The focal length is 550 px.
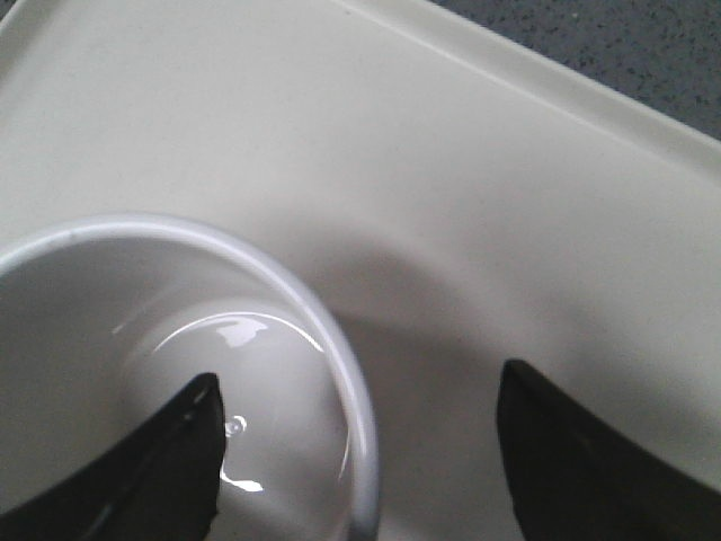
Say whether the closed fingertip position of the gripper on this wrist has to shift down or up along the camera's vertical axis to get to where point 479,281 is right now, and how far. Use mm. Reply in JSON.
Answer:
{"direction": "up", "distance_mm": 24}

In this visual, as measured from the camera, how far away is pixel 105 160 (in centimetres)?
20.1

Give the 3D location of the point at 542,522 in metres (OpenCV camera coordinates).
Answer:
(0.031, 0.044, 0.094)

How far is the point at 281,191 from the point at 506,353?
9.4cm

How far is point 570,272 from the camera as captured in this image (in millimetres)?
184

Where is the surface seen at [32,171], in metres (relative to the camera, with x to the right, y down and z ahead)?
(-0.117, -0.031, 0.201)

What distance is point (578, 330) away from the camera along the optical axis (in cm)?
18.0

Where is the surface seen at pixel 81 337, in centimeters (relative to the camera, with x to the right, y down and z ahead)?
(-7.3, 2.1, 14.8)

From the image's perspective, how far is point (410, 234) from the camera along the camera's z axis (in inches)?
7.46

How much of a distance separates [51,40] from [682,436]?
10.15 inches

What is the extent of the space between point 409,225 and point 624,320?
0.248 feet

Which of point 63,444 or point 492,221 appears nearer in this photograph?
point 63,444

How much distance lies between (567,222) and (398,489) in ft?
0.337

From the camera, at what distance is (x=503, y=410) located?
113 millimetres

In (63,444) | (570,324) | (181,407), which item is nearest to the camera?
(181,407)

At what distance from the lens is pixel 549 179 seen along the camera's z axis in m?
0.190

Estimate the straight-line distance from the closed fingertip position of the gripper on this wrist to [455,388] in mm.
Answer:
69

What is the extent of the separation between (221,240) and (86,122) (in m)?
0.129

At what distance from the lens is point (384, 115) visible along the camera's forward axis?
0.650ft

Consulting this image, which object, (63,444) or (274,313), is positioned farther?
(274,313)

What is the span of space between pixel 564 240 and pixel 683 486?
0.408 feet

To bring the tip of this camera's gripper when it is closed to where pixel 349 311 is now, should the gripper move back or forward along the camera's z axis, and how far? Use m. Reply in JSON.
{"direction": "forward", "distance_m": 0.069}

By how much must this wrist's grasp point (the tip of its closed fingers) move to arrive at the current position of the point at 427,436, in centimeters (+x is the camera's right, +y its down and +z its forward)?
(1.9, 2.5, 6.0)

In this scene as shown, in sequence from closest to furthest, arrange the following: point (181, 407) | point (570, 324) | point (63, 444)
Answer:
point (181, 407) → point (63, 444) → point (570, 324)

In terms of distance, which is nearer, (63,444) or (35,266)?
(35,266)

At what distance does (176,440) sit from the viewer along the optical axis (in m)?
0.087

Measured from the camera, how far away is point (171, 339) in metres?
0.186
